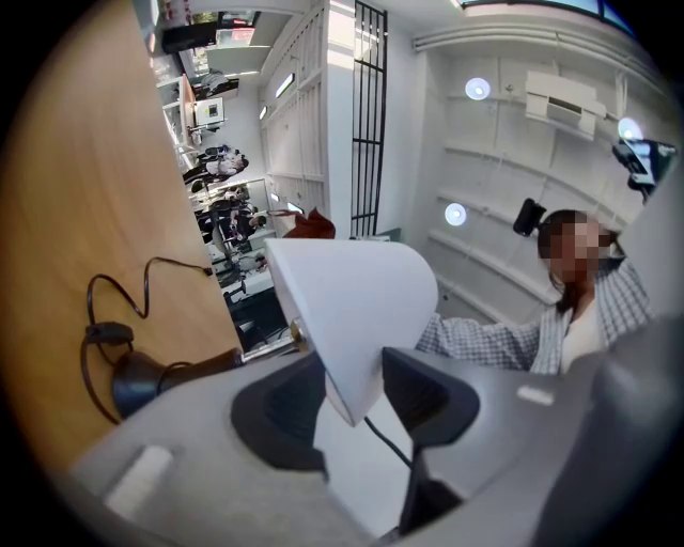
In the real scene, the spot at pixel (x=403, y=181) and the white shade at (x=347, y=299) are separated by 4.3 m, point to point.
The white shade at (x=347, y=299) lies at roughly 0.1 m from the camera.
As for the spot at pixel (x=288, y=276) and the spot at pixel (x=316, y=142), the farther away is the spot at pixel (x=316, y=142).
